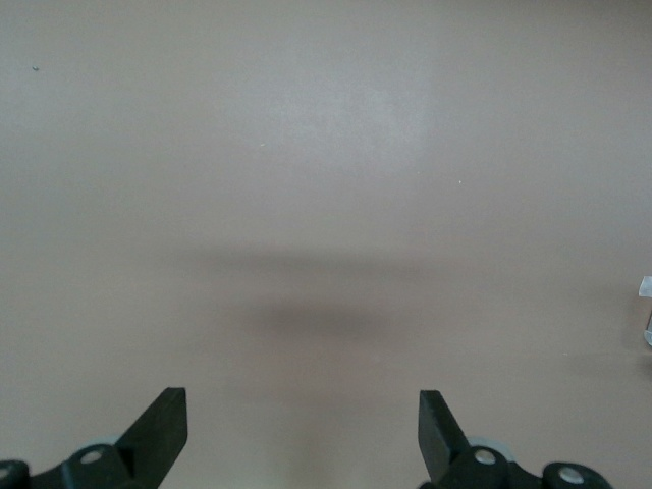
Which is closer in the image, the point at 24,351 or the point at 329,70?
the point at 329,70

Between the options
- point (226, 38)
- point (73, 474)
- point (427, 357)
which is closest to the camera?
point (73, 474)

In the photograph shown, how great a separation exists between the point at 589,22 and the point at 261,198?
48.6 cm

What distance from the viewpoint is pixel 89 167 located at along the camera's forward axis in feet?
1.780

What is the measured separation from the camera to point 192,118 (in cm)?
53.1

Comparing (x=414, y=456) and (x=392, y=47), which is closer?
(x=392, y=47)

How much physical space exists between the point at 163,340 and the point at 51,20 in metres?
0.455

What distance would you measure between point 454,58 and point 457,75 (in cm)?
2.2

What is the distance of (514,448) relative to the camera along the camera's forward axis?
0.613 meters

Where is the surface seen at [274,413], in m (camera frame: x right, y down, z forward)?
(-0.084, 0.252, 0.605)

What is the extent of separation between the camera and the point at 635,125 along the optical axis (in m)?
0.529

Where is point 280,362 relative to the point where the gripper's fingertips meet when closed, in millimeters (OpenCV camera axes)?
(-62, 107, 426)

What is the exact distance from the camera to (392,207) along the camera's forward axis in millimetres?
550

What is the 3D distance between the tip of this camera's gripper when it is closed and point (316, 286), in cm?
40.6

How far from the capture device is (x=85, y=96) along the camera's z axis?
526 millimetres

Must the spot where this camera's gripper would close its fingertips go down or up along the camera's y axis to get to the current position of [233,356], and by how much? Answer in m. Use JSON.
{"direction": "down", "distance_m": 0.098}

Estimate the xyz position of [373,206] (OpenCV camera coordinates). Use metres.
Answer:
(0.061, -0.059, 0.550)

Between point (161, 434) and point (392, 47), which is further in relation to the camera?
point (392, 47)

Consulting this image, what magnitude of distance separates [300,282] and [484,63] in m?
0.386

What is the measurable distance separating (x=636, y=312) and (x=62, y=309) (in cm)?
84.5

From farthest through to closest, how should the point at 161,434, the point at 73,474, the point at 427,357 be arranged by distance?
the point at 427,357, the point at 161,434, the point at 73,474

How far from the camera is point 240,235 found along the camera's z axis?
1.830 feet

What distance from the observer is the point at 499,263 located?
563 mm

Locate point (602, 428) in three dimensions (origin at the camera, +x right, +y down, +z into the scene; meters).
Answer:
(0.424, 0.278, 0.607)

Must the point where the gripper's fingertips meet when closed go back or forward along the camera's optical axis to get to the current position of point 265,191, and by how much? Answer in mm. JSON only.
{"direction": "forward", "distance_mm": 383}

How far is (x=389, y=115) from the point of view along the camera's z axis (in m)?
0.529

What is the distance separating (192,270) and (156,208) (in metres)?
0.100
